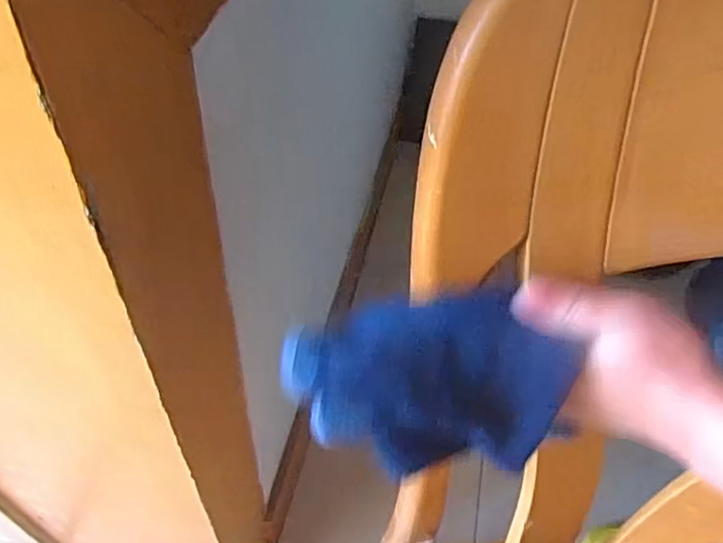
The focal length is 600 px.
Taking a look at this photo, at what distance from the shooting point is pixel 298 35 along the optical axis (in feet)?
4.368

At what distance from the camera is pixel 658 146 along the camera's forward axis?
0.884ft

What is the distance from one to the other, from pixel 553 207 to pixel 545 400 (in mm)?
94

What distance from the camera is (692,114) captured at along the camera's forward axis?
0.857 feet

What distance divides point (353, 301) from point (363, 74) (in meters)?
0.579

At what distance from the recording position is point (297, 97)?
1445 millimetres

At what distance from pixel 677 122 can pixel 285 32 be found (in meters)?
1.196

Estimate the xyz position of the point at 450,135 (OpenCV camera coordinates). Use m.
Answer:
(0.038, -0.057, 0.252)

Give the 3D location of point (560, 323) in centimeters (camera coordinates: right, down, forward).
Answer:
(9.6, 2.5, 28.9)

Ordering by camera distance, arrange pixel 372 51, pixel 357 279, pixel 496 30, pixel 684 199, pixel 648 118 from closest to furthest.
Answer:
1. pixel 496 30
2. pixel 648 118
3. pixel 684 199
4. pixel 357 279
5. pixel 372 51

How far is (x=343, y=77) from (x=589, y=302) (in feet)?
4.020

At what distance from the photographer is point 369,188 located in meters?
1.480

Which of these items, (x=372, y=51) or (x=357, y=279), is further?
(x=372, y=51)

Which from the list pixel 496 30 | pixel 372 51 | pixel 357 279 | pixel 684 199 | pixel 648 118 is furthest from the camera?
pixel 372 51

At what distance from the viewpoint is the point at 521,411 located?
29.6cm

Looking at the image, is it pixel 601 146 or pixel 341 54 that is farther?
pixel 341 54

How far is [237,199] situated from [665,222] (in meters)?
1.054

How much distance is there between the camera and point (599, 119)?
26.1 centimetres

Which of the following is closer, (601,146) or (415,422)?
(601,146)

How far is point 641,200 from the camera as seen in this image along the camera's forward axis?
0.935 ft

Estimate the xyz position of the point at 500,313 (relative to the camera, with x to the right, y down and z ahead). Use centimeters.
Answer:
(6.7, 2.0, 29.0)

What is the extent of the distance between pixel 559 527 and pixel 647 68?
400 millimetres

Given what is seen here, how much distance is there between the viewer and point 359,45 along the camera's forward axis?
1392 mm
